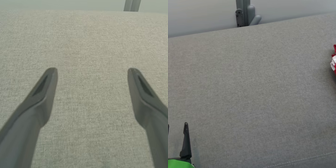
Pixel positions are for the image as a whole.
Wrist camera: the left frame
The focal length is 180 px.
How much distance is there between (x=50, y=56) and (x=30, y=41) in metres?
0.05

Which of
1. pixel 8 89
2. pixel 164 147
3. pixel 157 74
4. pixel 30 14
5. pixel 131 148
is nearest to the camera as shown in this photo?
pixel 164 147

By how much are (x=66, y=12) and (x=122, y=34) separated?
134 millimetres

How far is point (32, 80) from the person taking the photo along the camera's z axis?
214mm

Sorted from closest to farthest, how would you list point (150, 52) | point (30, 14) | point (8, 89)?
point (8, 89) < point (150, 52) < point (30, 14)

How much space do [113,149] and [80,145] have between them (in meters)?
0.03

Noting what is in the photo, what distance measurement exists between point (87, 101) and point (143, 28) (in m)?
0.21

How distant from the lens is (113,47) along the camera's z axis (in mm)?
273

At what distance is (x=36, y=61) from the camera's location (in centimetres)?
23.8

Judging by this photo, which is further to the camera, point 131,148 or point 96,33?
point 96,33

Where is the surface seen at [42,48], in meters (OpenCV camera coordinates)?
(-0.061, -0.053, 0.260)

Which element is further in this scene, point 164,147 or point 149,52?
point 149,52

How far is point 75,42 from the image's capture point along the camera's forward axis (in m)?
0.28

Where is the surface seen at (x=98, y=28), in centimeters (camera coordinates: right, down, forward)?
(2.8, -10.1, 31.4)

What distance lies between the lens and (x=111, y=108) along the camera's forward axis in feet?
0.64

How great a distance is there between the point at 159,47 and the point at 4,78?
23.8 cm

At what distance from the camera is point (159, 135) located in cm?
7.4

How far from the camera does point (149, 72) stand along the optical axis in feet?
0.78

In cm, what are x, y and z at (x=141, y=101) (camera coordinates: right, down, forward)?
(2.8, 0.9, 8.6)

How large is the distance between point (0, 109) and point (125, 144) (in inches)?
5.09

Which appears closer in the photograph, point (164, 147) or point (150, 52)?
point (164, 147)

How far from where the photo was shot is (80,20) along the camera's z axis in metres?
0.33

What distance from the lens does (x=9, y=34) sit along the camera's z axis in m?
0.28
